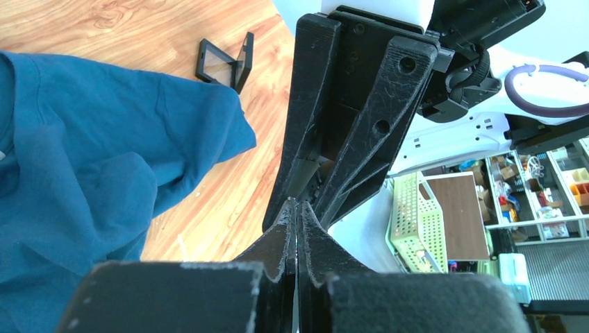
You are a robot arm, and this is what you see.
Estimate the distance between the camera and point <159, 242>.
Roughly 33.6 centimetres.
Please report the distance between the lens and point <518, 55>.
Roughly 31.5 centimetres.
Give the depth of point <405, 31> relative to the camera.
Roughly 14.9 centimetres.
Point <476, 43> is how far from the camera?
Roughly 21.4 centimetres.
